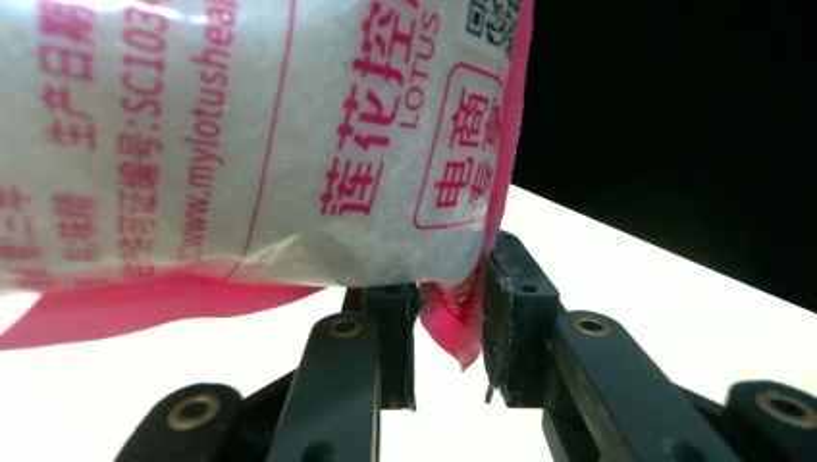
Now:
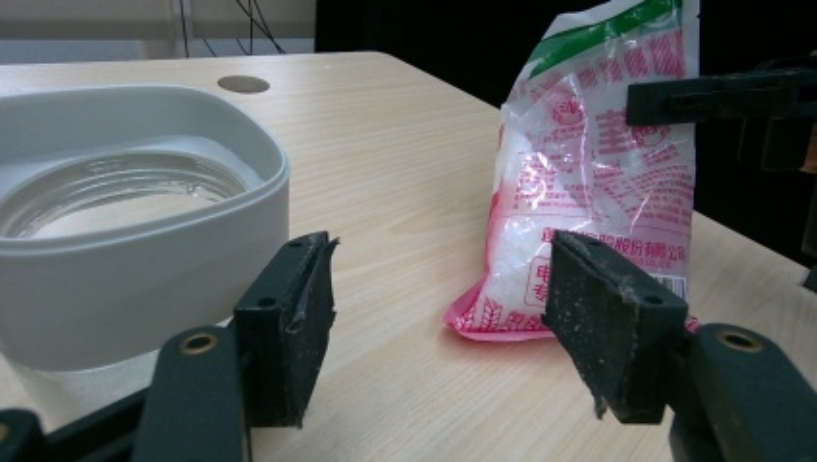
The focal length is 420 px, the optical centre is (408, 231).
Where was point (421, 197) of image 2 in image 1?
hidden
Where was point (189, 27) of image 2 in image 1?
hidden
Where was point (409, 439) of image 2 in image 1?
out of view
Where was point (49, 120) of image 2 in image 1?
out of view
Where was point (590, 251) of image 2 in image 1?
on the gripper
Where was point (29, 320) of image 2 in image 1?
out of view
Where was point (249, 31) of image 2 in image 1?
hidden
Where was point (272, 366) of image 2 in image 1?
on the gripper
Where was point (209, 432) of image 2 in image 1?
on the gripper
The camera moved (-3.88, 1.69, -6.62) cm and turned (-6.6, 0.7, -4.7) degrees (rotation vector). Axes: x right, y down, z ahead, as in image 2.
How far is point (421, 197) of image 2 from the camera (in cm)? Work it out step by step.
Same point in image 1: hidden, so can't triangulate
Depth ~ 31.3 cm
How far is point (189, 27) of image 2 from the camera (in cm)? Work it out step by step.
Same point in image 1: hidden, so can't triangulate
Depth ~ 143.6 cm
